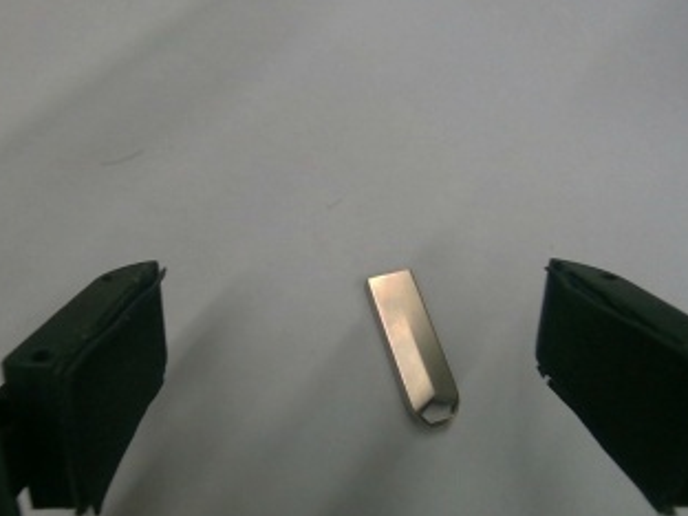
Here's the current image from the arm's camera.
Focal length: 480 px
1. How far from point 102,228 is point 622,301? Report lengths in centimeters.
11.8 cm
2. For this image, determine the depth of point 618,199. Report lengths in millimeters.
151 mm
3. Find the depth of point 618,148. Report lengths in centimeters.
15.9 cm
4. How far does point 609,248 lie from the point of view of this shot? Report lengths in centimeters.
14.4 cm
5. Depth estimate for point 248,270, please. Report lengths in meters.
0.124 m
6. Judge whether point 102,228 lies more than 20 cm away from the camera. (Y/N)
N
